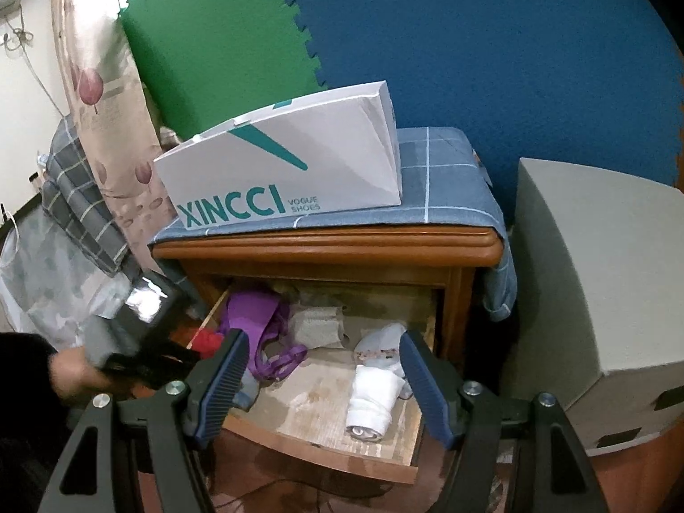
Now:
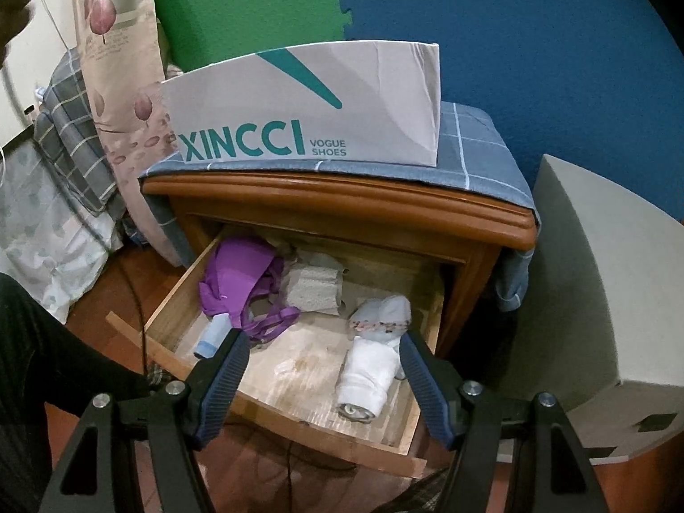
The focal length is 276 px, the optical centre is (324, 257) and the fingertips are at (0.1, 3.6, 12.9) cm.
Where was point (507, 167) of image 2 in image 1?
[471, 188]
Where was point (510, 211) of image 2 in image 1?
[469, 234]
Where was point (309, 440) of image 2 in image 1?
[326, 461]
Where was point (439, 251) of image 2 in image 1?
[418, 279]
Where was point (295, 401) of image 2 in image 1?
[311, 429]
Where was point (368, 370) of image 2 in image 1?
[372, 394]
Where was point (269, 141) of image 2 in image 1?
[254, 205]
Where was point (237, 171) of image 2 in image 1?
[230, 234]
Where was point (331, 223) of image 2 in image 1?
[318, 268]
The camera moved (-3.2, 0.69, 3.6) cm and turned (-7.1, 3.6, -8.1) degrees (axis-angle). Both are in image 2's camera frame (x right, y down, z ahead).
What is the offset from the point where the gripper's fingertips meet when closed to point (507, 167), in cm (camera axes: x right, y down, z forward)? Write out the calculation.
Match in image 1: (471, 188)
Lens distortion: too large to triangulate
Depth by eye ≈ 22.3 cm
Right of the camera ≈ 18.6 cm
Down from the camera ≈ -9.2 cm
From the fingertips = (right, down, depth) - fingertips = (18.6, -9.2, 22.3) - (0.1, 3.6, 12.9) = (18.5, -12.8, 9.4) cm
Is that point where the fingertips would close? no
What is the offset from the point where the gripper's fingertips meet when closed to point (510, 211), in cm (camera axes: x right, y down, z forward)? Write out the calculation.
Match in image 1: (469, 234)
Lens distortion: too large to triangulate
Depth by eye ≈ 17.7 cm
Right of the camera ≈ 14.5 cm
Down from the camera ≈ -3.6 cm
From the fingertips = (right, down, depth) - fingertips = (14.5, -3.6, 17.7) - (0.1, 3.6, 12.9) = (14.4, -7.2, 4.8) cm
Is that point where the fingertips would close? no
